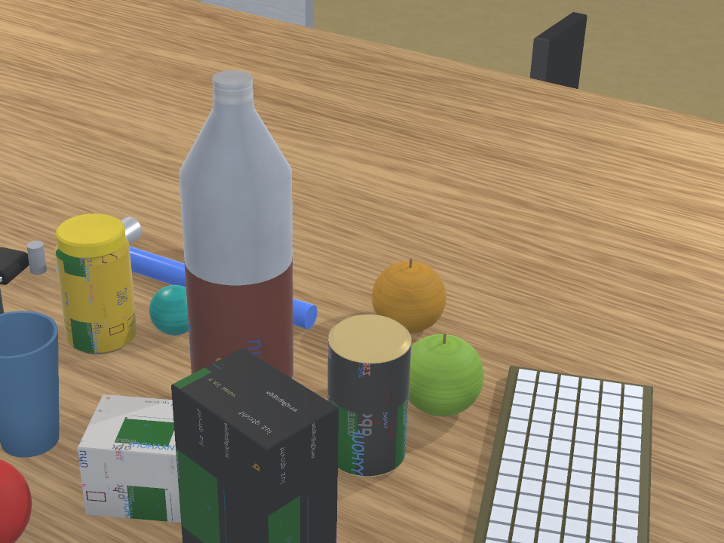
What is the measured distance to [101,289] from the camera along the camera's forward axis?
1069 millimetres

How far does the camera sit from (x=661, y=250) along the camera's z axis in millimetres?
1308

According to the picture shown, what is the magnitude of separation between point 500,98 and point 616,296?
53.7 cm

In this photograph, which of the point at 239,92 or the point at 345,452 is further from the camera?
the point at 345,452

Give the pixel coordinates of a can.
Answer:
(369, 392)

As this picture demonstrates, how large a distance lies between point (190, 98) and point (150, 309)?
0.600m

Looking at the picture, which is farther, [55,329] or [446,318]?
[446,318]

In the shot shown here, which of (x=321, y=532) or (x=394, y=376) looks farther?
(x=394, y=376)

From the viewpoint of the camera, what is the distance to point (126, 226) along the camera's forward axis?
1275 mm

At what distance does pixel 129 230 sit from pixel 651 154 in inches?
26.93

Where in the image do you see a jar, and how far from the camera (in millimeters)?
[96,283], 1064 millimeters

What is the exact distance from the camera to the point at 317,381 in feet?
3.543

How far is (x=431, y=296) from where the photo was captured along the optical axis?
3.668 ft

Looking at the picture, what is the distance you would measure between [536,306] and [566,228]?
0.587 ft

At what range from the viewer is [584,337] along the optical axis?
3.785 ft

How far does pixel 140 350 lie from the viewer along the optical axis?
111.7cm

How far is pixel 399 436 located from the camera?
956 millimetres

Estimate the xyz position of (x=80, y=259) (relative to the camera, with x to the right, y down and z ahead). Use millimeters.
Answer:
(-252, -10, 1055)

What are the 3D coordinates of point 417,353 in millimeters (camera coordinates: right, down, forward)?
(48, 71, 1016)
